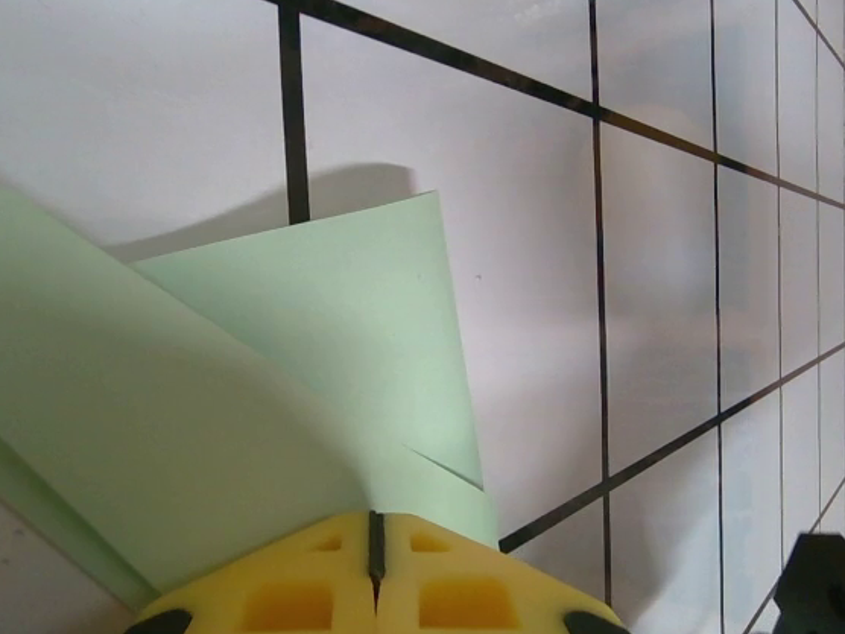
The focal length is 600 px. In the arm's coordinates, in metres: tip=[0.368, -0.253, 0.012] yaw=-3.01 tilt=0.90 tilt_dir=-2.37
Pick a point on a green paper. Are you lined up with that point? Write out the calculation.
Green paper: pixel (186, 449)
Spot straight below the gripper: (353, 535)
Gap right in the image ≈ -0.030 m
Gap up in the image ≈ 0.018 m
Image right, in the arm's axes = (cos(yaw), sin(yaw)) = (cos(-3.01), sin(-3.01)) = (-0.991, -0.131)
Image up, in the arm's axes = (-sin(yaw), cos(yaw)) = (0.131, -0.991)
Move = gap right · image right + gap up · image up = -0.030 · (-0.991, -0.131) + 0.018 · (0.131, -0.991) = (0.032, -0.014) m
New position = tip + move = (0.368, -0.253) + (0.032, -0.014) = (0.400, -0.267) m
Distance to move = √(0.032² + (-0.014)²) = 0.035 m
Lined up (within 0.02 m)? 0.035 ≥ 0.02, so no
